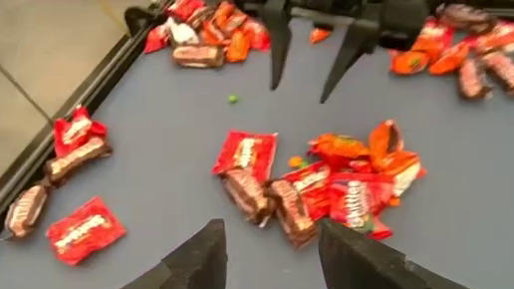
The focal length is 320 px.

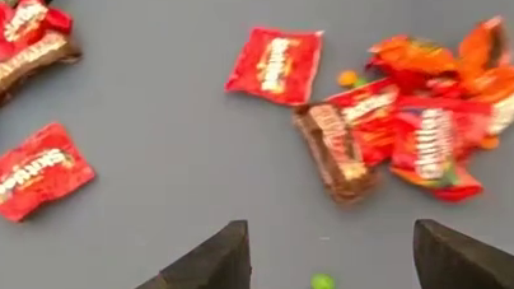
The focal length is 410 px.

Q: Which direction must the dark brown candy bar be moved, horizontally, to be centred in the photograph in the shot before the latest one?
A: Right.
